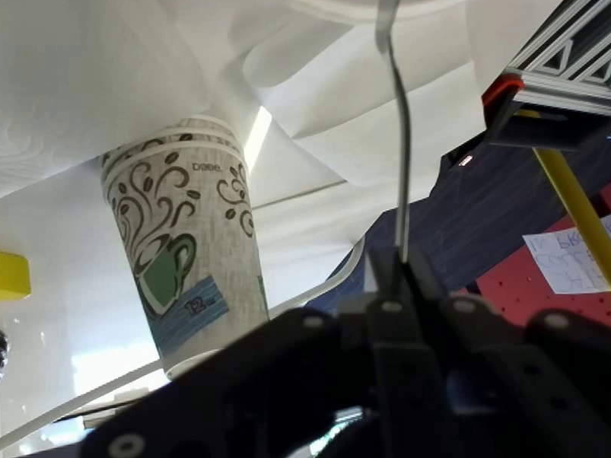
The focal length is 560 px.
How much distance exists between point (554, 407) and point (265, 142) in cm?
29.8

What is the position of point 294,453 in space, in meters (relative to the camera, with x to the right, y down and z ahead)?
(-0.002, 0.046, 0.116)

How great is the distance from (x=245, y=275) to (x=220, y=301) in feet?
0.072

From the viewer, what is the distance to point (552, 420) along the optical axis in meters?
0.086

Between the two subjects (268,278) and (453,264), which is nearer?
(268,278)

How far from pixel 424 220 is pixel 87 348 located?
240.8 cm

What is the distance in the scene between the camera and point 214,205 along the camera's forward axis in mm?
301

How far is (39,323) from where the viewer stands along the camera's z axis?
52.9 centimetres

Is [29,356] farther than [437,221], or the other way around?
[437,221]

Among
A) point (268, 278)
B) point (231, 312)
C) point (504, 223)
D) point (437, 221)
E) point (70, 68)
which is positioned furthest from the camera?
point (504, 223)

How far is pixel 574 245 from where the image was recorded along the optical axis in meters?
1.595

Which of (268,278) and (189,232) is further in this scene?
(268,278)

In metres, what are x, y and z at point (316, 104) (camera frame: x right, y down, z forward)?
(0.007, -0.075, 0.335)

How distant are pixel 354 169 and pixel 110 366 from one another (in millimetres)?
486

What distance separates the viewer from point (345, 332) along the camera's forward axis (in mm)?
127

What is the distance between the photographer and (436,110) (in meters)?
0.361

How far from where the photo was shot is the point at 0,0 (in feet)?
0.712

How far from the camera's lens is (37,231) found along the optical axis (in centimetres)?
38.2

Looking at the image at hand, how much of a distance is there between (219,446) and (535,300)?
13.380 ft

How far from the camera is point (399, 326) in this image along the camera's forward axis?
12.1 cm

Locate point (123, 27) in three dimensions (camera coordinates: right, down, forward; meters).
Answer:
(-0.080, -0.088, 0.242)

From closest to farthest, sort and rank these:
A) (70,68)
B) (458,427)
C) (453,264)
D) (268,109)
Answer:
1. (458,427)
2. (70,68)
3. (268,109)
4. (453,264)

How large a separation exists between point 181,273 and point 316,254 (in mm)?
299
